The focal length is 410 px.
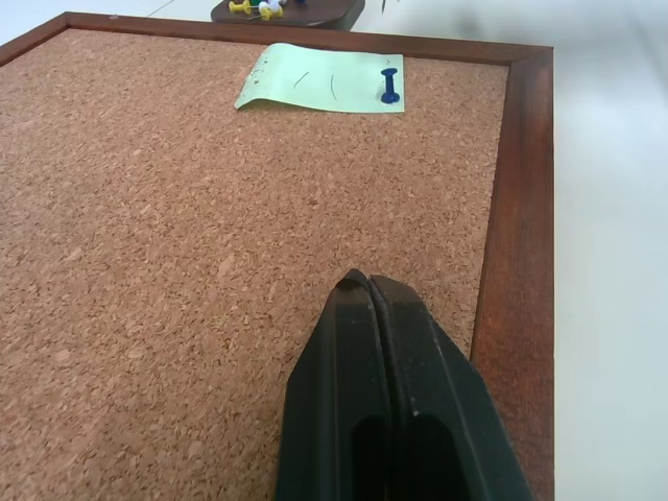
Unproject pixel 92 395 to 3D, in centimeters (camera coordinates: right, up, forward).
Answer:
(-5.7, -3.3, 9.5)

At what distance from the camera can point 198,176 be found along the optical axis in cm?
14.5

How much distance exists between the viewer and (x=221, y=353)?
100 millimetres

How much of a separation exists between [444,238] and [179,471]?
89 mm

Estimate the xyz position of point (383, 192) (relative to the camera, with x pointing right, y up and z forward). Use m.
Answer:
(0.016, 0.020, 0.134)

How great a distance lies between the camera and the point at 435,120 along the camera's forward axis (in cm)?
16.0

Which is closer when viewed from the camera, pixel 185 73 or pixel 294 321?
pixel 294 321

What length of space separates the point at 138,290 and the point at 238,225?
0.112ft

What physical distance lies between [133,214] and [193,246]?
28mm

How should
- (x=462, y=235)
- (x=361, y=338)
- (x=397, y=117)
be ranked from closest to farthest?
(x=361, y=338), (x=462, y=235), (x=397, y=117)

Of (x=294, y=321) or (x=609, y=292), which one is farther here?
(x=609, y=292)

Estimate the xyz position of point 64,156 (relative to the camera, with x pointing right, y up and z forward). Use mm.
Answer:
(-107, 39, 159)

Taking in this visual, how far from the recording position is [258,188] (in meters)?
0.14

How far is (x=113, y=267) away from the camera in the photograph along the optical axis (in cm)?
11.9

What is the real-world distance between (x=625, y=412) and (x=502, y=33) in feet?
0.71

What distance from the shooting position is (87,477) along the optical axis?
84 mm

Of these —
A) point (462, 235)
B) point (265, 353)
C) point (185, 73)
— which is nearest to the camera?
point (265, 353)

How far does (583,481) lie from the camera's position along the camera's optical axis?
93mm

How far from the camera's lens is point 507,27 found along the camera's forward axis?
0.787 feet

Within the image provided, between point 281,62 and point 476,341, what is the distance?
15.9 centimetres

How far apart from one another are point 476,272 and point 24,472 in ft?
0.38

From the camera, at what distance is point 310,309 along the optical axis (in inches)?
4.21
